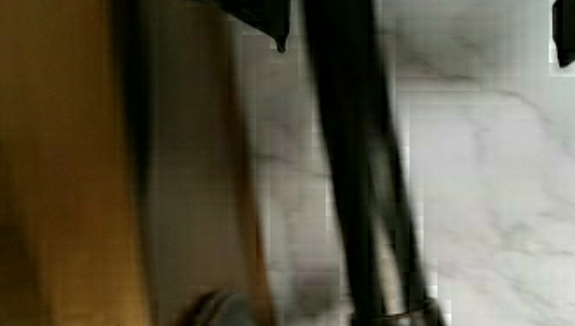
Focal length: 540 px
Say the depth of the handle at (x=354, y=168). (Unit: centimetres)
14.4 centimetres, roughly.
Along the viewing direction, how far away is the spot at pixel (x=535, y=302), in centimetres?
About 21.5 centimetres from the camera.
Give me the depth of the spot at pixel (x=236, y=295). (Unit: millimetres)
Around 157 millimetres.
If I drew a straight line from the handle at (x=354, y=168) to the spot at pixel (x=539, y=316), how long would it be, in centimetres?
Approximately 12.6 centimetres.
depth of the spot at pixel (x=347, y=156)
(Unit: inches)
Close to 5.7 inches.
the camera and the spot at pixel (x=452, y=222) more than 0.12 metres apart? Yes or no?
yes
